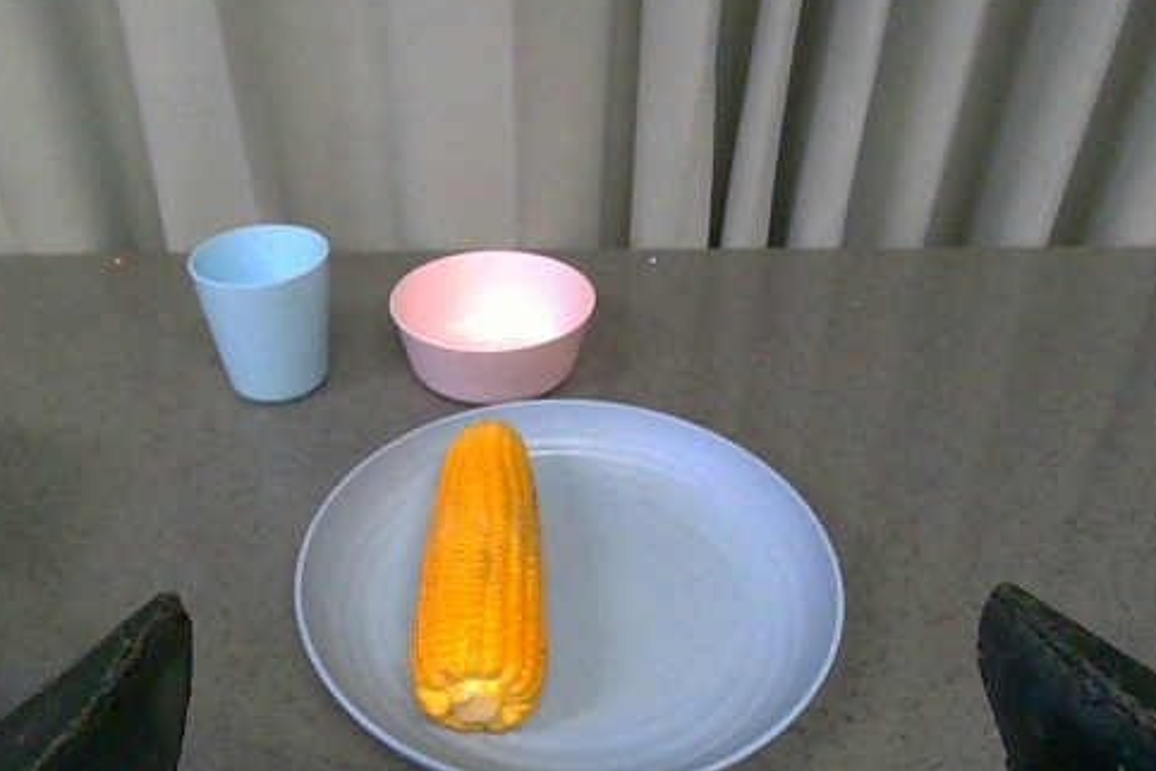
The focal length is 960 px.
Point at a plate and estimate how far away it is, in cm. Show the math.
Location: (690, 568)
Endpoints: (295, 602), (843, 602)
Span in pixels = 843 − 295 = 548 px
True span ≈ 21.7 cm
Distance = focal length × true span / span in pixels = 960 × 21.7 / 548 = 38.0 cm
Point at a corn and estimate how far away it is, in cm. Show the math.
Location: (479, 628)
Endpoints: (422, 575), (542, 575)
Span in pixels = 542 − 422 = 120 px
True span ≈ 4.6 cm
Distance = focal length × true span / span in pixels = 960 × 4.6 / 120 = 36.8 cm
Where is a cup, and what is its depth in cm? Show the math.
Location: (266, 367)
Endpoints: (258, 226), (258, 401)
Span in pixels = 401 − 226 = 175 px
True span ≈ 10.1 cm
Distance = focal length × true span / span in pixels = 960 × 10.1 / 175 = 55.4 cm
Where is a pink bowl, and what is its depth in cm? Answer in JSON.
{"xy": [489, 319], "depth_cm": 59.9}
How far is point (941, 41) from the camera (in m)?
0.63
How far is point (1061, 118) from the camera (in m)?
0.65
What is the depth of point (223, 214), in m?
0.69
